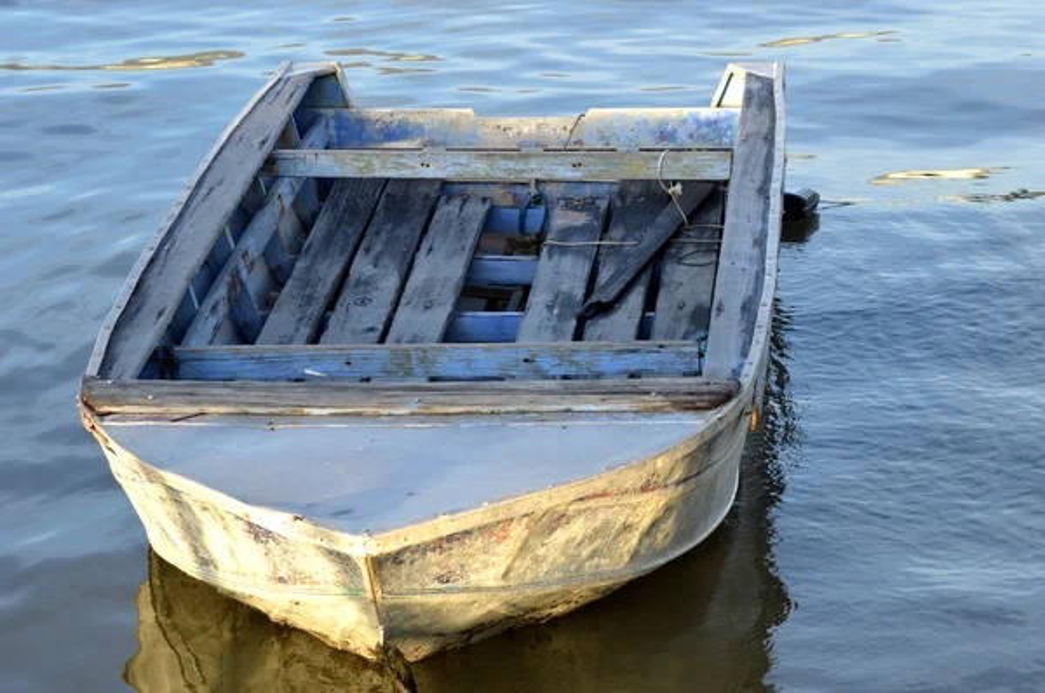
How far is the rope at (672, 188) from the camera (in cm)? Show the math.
Edge pixels: (662, 151), (687, 224)
Actual size: about 35.2 cm
Size in the image = sqrt((687 - 662)^2 + (224 - 151)^2) = 77 px
Focal length: about 2710 px
Depth = focal length * actual size / size in the image = 2710 * 35.2 / 77 = 1238.9 cm
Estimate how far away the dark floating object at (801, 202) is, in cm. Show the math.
Edge pixels: (783, 203), (819, 203)
Actual size: about 22.9 cm
Size in the image = 819 - 783 = 36 px
Depth = focal length * actual size / size in the image = 2710 * 22.9 / 36 = 1723.9 cm
